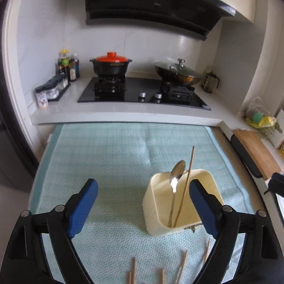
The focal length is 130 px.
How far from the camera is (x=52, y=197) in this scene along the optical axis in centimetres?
31.8

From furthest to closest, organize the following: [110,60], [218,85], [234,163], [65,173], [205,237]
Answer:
[218,85]
[110,60]
[234,163]
[65,173]
[205,237]

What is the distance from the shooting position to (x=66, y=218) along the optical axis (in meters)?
0.063

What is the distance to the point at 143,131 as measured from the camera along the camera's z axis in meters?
0.582

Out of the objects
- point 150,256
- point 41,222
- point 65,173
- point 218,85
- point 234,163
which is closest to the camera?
point 41,222

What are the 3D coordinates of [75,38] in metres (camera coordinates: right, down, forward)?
(-0.496, -0.781, 0.694)

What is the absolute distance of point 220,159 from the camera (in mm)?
528

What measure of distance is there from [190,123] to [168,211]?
0.470 m

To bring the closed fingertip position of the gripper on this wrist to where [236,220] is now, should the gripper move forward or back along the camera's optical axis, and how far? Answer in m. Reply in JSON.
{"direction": "back", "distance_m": 0.071}

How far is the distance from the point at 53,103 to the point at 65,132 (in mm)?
231

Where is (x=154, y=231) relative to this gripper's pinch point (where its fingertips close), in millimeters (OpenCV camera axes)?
(28, 166, 129)

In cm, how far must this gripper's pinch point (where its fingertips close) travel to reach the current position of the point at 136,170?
31.6

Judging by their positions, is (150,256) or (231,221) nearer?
(231,221)

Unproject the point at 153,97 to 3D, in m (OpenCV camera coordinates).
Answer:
(0.064, -0.249, 0.724)

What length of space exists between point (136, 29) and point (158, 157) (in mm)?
926

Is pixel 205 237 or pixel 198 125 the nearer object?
pixel 205 237

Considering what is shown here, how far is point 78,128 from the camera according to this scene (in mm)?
548

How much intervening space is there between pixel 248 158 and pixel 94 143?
67.9 cm

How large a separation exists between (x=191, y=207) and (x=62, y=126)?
0.604 meters

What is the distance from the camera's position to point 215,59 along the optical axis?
918 millimetres

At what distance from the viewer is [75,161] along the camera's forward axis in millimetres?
427

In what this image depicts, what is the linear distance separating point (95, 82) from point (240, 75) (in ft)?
3.199

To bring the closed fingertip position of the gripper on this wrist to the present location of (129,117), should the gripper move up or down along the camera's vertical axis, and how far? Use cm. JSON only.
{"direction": "up", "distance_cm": 14.7}

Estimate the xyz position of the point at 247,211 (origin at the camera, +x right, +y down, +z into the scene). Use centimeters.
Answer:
(39.9, 26.1, 34.3)

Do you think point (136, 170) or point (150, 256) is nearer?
point (150, 256)

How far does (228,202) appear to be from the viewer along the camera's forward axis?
0.371 meters

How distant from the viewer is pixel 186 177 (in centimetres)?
31.6
